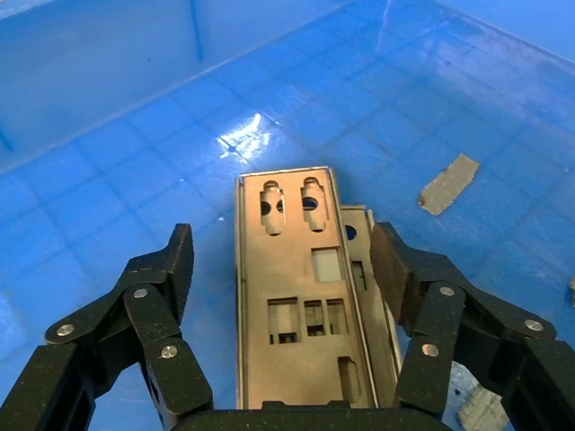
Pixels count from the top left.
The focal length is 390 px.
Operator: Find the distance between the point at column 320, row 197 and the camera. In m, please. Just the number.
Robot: 0.184
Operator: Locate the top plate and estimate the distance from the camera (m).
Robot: column 300, row 296, 0.154 m
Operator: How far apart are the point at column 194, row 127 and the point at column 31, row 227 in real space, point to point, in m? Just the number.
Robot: 0.096
